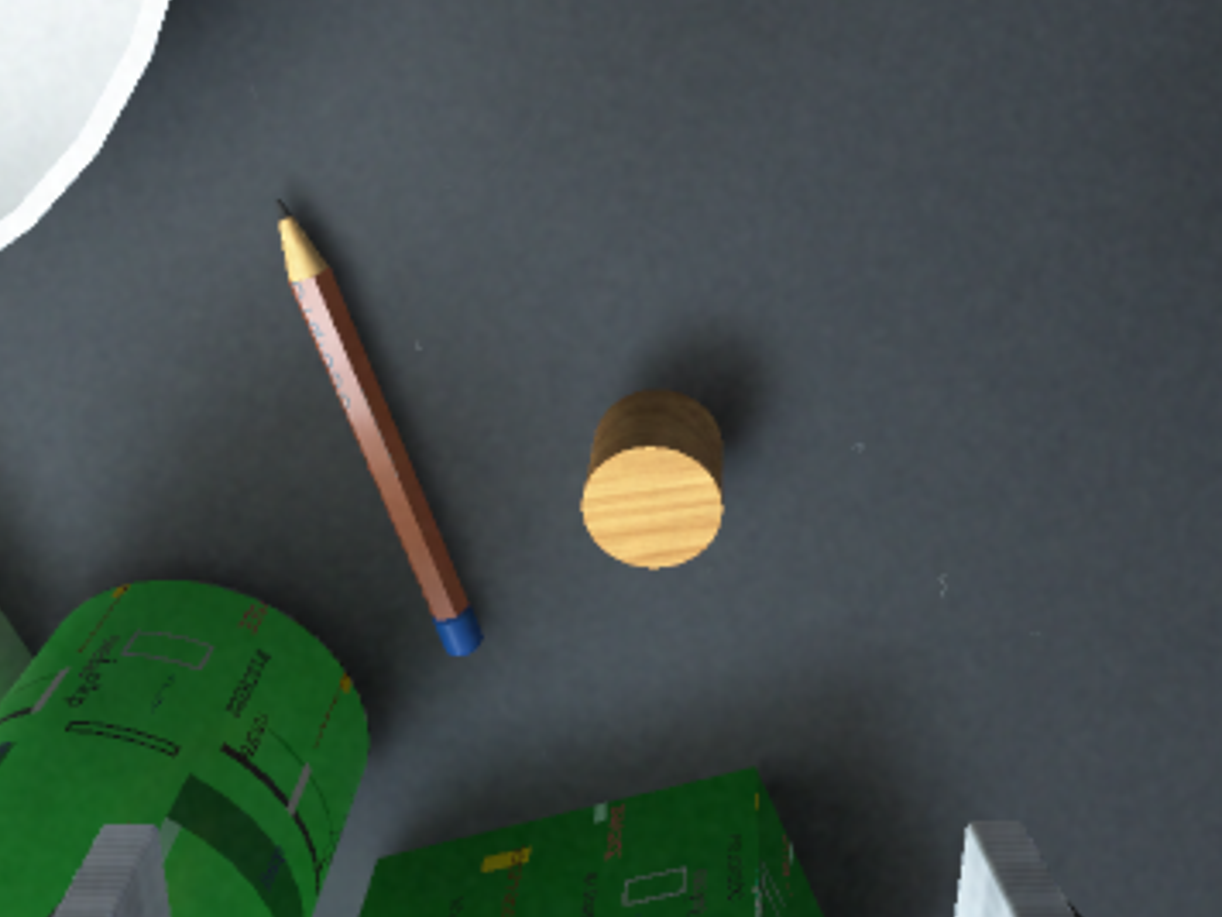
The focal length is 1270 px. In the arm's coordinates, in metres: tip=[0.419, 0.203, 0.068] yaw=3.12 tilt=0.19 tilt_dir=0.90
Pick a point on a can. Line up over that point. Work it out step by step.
Can: pixel (1, 843)
Going straight down, the gripper lands at: (613, 526)
Offset right in the picture ≈ -0.091 m
Offset up in the picture ≈ -0.031 m
Picture right, in the arm's axes = (cos(yaw), sin(yaw)) = (cos(3.12), sin(3.12)) = (-1.000, 0.022)
Picture up, in the arm's axes = (-sin(yaw), cos(yaw)) = (-0.022, -1.000)
Move = offset right · picture right + offset up · picture up = -0.091 · (-1.000, 0.022) + (-0.031) · (-0.022, -1.000) = (0.092, 0.029) m
New position = tip + move = (0.419, 0.203) + (0.092, 0.029) = (0.511, 0.232) m
Distance to move = √(0.092² + 0.029²) = 0.096 m
Lined up already (within 0.02 m)? 0.096 ≥ 0.02, so no
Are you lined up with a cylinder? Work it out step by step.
Cylinder: pixel (653, 479)
Going straight down, the gripper lands at: (613, 526)
Offset right in the picture ≈ 0.007 m
Offset up in the picture ≈ 0.009 m
Picture right, in the arm's axes = (cos(yaw), sin(yaw)) = (cos(3.12), sin(3.12)) = (-1.000, 0.022)
Picture up, in the arm's axes = (-sin(yaw), cos(yaw)) = (-0.022, -1.000)
Move = offset right · picture right + offset up · picture up = 0.007 · (-1.000, 0.022) + 0.009 · (-0.022, -1.000) = (-0.007, -0.009) m
New position = tip + move = (0.419, 0.203) + (-0.007, -0.009) = (0.412, 0.194) m
Distance to move = √((-0.007)² + (-0.009)²) = 0.011 m
Lined up (within 0.02 m)? 0.011 < 0.02, so yes
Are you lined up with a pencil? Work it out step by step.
Pencil: pixel (379, 437)
Going straight down, the gripper lands at: (613, 526)
Offset right in the picture ≈ -0.045 m
Offset up in the picture ≈ 0.007 m
Picture right, in the arm's axes = (cos(yaw), sin(yaw)) = (cos(3.12), sin(3.12)) = (-1.000, 0.022)
Picture up, in the arm's axes = (-sin(yaw), cos(yaw)) = (-0.022, -1.000)
Move = offset right · picture right + offset up · picture up = -0.045 · (-1.000, 0.022) + 0.007 · (-0.022, -1.000) = (0.045, -0.008) m
New position = tip + move = (0.419, 0.203) + (0.045, -0.008) = (0.464, 0.195) m
Distance to move = √(0.045² + (-0.008)²) = 0.046 m
Lined up (within 0.02 m)? 0.046 ≥ 0.02, so no
